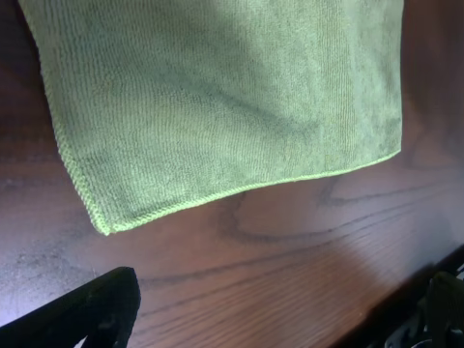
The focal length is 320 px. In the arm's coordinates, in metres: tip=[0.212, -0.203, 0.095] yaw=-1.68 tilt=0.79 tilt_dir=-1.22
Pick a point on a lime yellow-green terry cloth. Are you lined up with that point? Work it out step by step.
Lime yellow-green terry cloth: pixel (222, 97)
Where the gripper would land, going straight down: (150, 214)
Gap right in the image ~ 0.046 m
Gap up in the image ~ 0.066 m
Image right, in the arm's axes = (cos(yaw), sin(yaw)) = (cos(-1.68), sin(-1.68)) = (-0.109, -0.994)
Image up, in the arm's axes = (-sin(yaw), cos(yaw)) = (0.994, -0.109)
Move = gap right * image right + gap up * image up = 0.046 * (-0.109, -0.994) + 0.066 * (0.994, -0.109) = (0.061, -0.053) m
New position = tip + move = (0.212, -0.203) + (0.061, -0.053) = (0.273, -0.256) m
Distance to move = sqrt(0.061**2 + (-0.053)**2) = 0.081 m
Lined up (within 0.02 m)? 0.081 >= 0.02, so no
